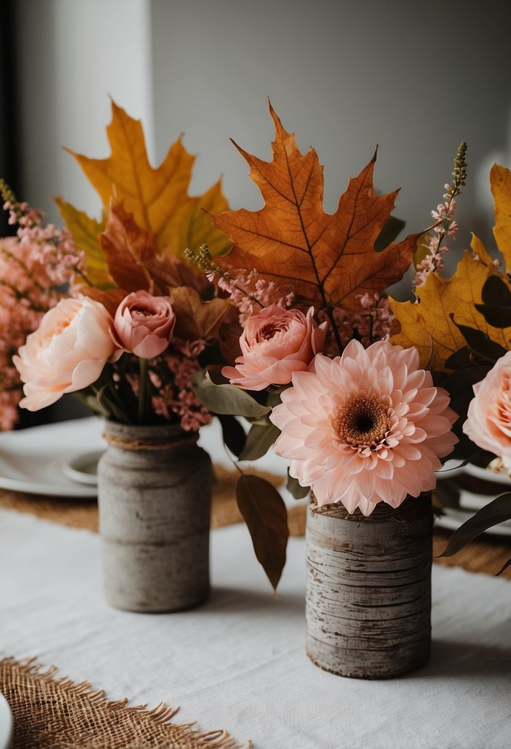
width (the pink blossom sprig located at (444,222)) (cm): 1.7
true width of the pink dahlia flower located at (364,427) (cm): 10.5
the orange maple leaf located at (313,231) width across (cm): 13.6
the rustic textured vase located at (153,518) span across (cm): 8.2
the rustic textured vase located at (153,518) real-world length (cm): 13.8
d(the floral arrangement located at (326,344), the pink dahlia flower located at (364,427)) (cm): 9.0
